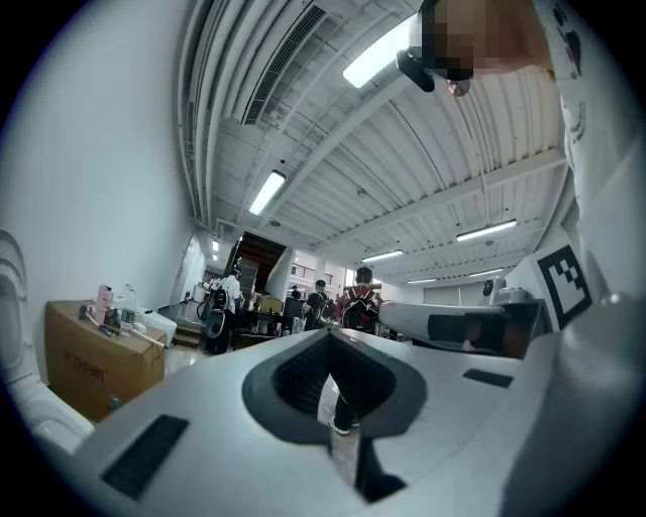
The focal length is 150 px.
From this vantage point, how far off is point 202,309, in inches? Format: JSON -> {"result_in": 126.6}
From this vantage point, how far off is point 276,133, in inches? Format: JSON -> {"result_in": 57.3}
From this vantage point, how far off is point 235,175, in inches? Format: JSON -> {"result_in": 82.7}
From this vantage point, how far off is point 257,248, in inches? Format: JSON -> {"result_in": 169.8}
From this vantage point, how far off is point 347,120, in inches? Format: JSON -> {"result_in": 44.3}
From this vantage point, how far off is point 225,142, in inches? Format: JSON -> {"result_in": 60.3}
